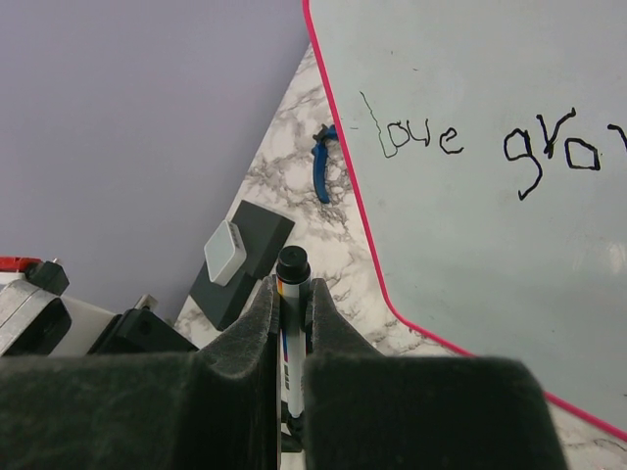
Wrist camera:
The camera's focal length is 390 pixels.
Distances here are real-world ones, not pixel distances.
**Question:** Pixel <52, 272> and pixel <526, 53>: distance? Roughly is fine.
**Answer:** 0.25 m

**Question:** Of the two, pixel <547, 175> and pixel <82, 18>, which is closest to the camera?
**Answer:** pixel <547, 175>

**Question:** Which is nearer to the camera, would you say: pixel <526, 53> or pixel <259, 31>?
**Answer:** pixel <526, 53>

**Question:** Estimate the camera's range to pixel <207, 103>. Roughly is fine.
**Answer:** 0.76 m

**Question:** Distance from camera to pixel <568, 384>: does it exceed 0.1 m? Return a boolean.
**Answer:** true

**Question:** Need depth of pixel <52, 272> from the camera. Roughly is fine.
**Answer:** 0.20 m

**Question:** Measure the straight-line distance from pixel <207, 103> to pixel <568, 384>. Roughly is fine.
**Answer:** 0.74 m

